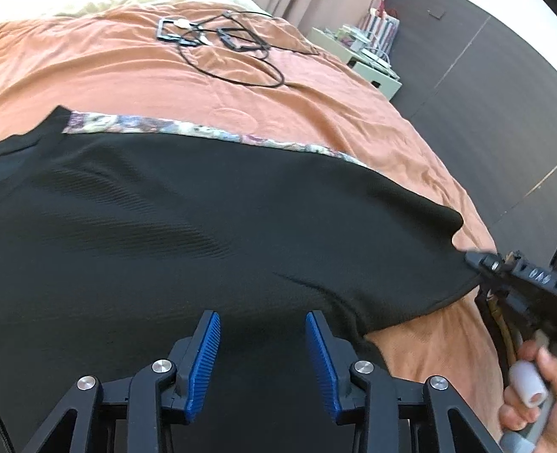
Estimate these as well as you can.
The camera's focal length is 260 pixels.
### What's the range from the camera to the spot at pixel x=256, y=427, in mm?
Maybe 107 mm.

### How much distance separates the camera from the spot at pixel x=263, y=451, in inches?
The depth is 3.9 in.

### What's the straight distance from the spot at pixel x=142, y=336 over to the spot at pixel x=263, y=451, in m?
Just about 0.088 m.

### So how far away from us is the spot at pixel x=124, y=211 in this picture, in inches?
It's about 5.5 in away.

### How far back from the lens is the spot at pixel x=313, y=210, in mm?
210 mm or so.

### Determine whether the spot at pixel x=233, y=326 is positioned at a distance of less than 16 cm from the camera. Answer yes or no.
Yes

